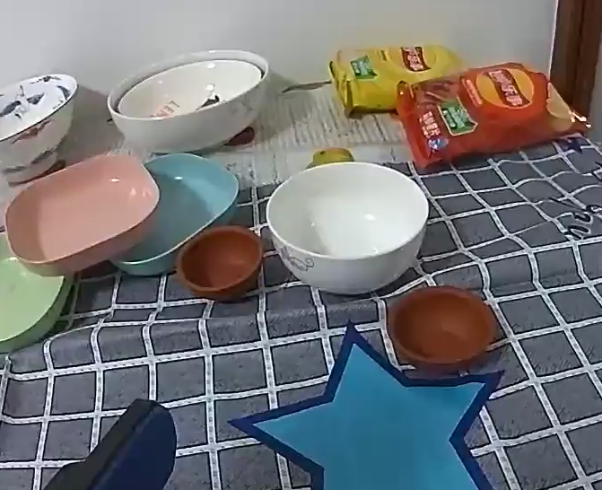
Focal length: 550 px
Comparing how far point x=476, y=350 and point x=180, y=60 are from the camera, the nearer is point x=476, y=350.
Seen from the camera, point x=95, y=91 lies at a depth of 0.720 m.
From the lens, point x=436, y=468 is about 0.300 m away.
